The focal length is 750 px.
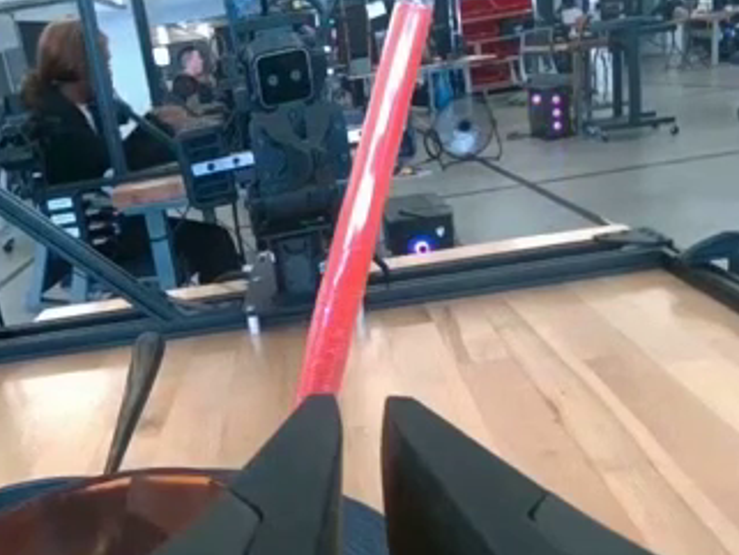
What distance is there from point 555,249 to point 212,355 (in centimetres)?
39.6

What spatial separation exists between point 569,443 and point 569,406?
0.052 m

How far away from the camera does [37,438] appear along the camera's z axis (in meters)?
0.591

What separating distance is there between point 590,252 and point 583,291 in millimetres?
79

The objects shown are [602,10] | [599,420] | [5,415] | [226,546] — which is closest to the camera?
[226,546]

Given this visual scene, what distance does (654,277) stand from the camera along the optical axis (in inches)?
30.53

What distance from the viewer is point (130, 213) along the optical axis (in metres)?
2.126

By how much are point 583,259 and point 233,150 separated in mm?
391

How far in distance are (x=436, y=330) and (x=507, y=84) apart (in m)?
4.400

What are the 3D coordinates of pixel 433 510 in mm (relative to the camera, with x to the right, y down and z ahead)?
(7, 25, 81)

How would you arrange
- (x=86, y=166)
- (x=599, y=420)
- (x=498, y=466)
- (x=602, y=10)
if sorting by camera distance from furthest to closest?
(x=602, y=10) > (x=86, y=166) > (x=599, y=420) > (x=498, y=466)

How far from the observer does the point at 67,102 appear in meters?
2.255

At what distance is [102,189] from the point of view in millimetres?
2153

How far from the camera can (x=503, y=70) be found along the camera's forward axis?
15.858ft

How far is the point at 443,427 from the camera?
0.093 metres

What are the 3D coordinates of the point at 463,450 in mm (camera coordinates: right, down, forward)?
(10, 20, 85)

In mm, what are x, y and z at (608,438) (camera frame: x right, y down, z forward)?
(152, 104, 491)

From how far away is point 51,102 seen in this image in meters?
2.231

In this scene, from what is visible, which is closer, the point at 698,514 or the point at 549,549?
the point at 549,549

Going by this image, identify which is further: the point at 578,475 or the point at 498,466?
the point at 578,475

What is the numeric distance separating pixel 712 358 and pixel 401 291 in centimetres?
31.1

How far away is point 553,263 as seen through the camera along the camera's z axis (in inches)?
31.83
